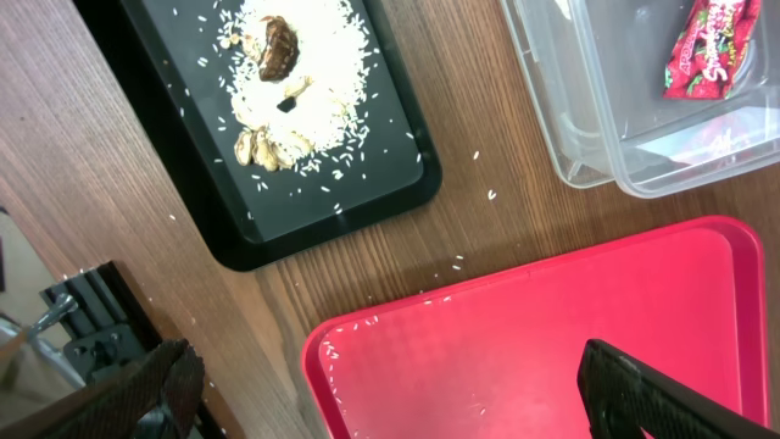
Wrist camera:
### How far is the black tray located at (152,43) from where the fingertips are, in millimeters?
321 millimeters.

### What lateral correction lines the TCP up with the red tray located at (447,364), in millimeters?
Right 54 millimeters.

### i need the depth for the red tray located at (447,364)
Measure in millimeters.
374 millimeters.

